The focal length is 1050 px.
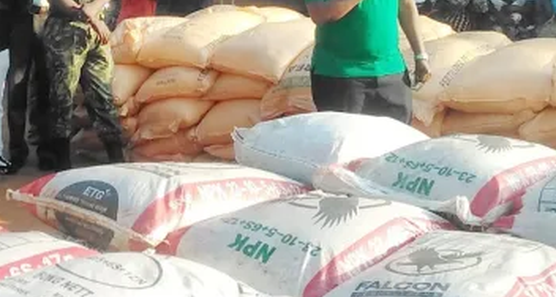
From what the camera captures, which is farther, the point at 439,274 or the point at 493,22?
the point at 493,22

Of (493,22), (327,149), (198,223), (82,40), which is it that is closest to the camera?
(198,223)

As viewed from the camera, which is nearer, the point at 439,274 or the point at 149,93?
the point at 439,274

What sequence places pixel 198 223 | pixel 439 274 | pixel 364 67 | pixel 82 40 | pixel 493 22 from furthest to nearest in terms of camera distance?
pixel 493 22 → pixel 82 40 → pixel 364 67 → pixel 198 223 → pixel 439 274

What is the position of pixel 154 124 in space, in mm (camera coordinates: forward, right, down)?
(5932, -703, -139)

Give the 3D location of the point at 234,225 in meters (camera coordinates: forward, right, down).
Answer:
(2.48, -0.10, 0.18)

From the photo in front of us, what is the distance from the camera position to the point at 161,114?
5.88 metres

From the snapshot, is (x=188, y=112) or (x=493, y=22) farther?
(x=493, y=22)

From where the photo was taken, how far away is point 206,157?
5.92m

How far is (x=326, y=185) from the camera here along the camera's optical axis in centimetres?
290

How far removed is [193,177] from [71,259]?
2.47 feet

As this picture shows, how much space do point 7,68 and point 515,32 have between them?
4.26 metres

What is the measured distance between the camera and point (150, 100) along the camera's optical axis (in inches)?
235

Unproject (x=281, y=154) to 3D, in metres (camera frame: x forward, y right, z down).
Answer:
(3.21, 0.01, 0.02)

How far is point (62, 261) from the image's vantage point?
2077 millimetres

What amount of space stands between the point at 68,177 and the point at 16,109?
343 centimetres

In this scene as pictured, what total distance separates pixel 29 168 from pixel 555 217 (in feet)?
14.2

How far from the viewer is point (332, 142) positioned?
3.13 metres

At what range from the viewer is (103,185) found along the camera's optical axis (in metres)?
2.72

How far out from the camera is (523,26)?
8556mm

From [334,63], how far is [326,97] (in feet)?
0.46

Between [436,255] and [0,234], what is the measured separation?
96 cm

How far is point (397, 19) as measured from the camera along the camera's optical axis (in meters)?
4.21
